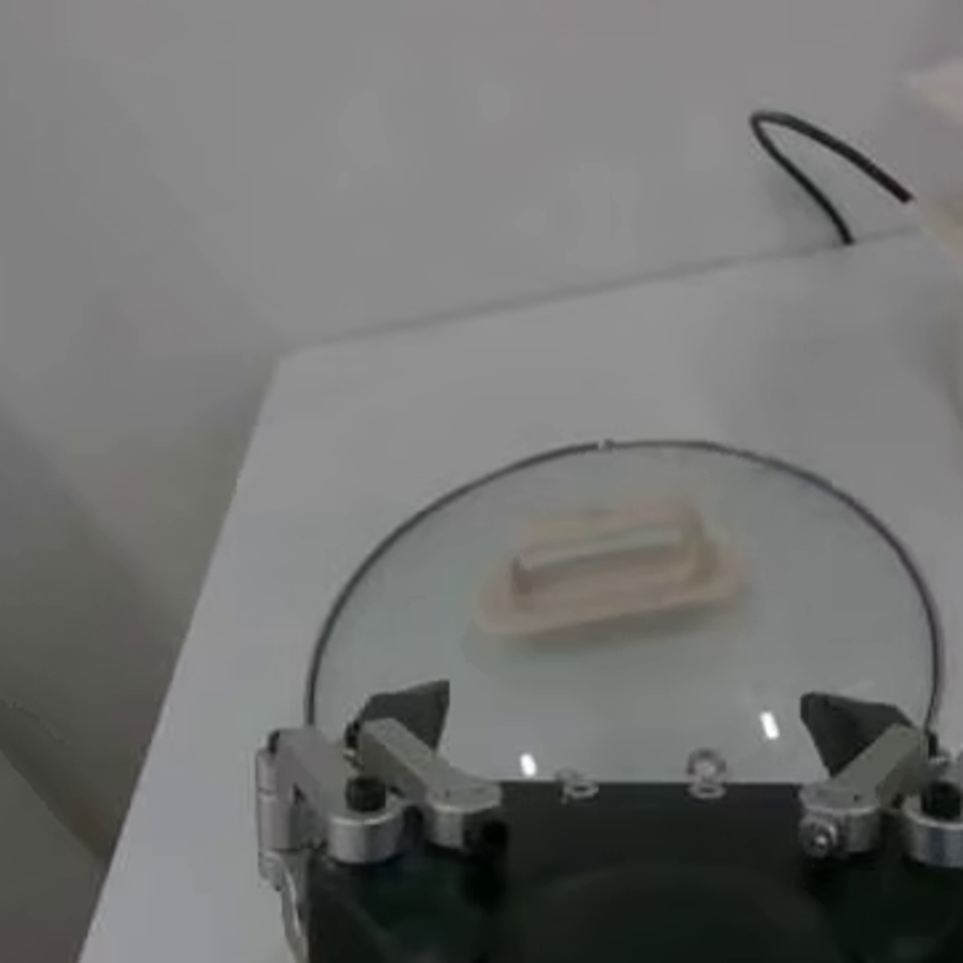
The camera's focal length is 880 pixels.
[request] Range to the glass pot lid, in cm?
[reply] around 36.9 cm
